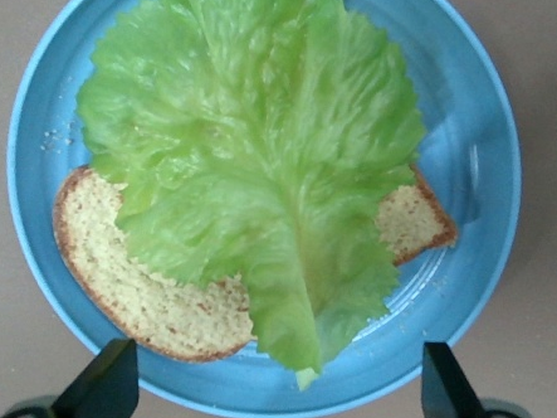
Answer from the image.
Q: In a horizontally flipped print of this photo, which half, left or right, should you tell a friend to check for the part of the blue plate at (465,142)?
A: left
Q: To centre the blue plate at (465,142) in the photo, should the blue plate at (465,142) be slid right or left, as seen from the camera?
A: left
